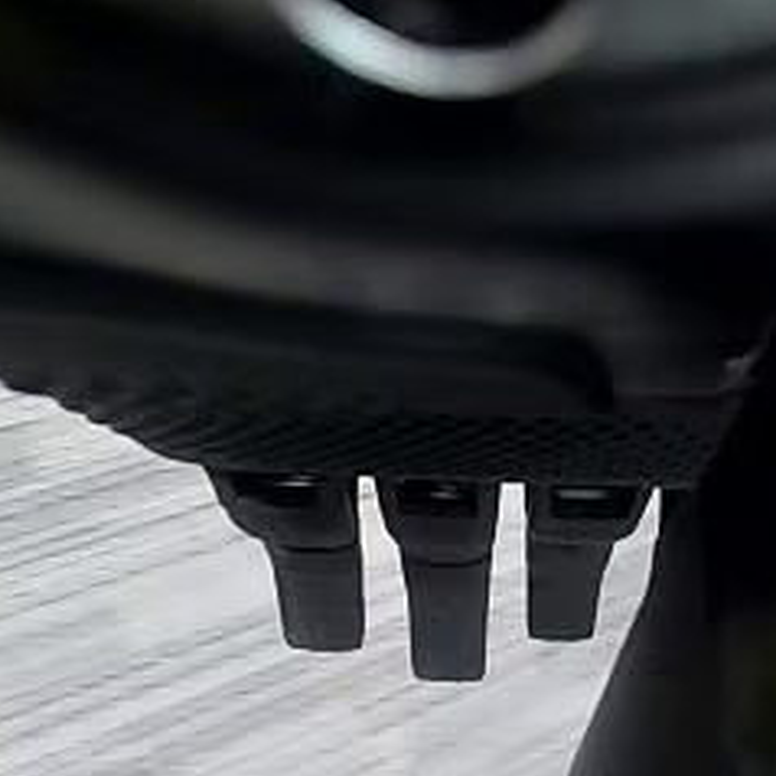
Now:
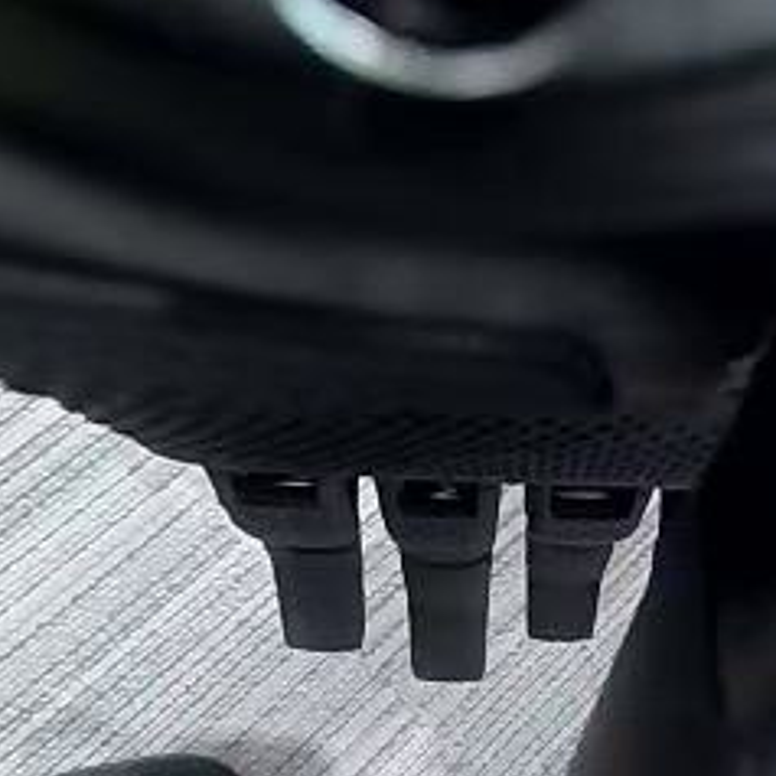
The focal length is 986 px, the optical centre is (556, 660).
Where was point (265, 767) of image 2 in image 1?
out of view
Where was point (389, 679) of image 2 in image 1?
out of view
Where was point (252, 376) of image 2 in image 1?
on the gripper
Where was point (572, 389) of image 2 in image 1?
on the gripper
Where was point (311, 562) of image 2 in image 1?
on the gripper
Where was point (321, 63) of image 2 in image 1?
on the gripper
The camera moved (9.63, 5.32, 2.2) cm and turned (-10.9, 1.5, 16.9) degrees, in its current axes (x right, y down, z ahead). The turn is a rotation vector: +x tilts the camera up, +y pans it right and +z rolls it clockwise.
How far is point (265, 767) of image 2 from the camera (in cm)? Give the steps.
In image 1: out of view, so can't triangulate
Estimated depth: about 59.9 cm
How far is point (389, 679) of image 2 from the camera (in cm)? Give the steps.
In image 1: out of view, so can't triangulate
Estimated depth: about 62.7 cm
